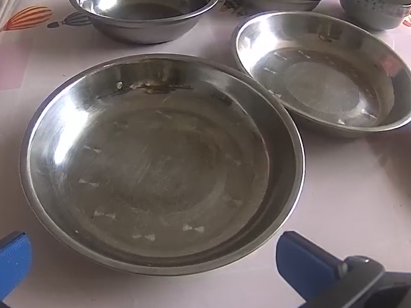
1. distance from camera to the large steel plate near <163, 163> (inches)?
About 11.3in
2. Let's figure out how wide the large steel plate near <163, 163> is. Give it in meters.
About 0.191m
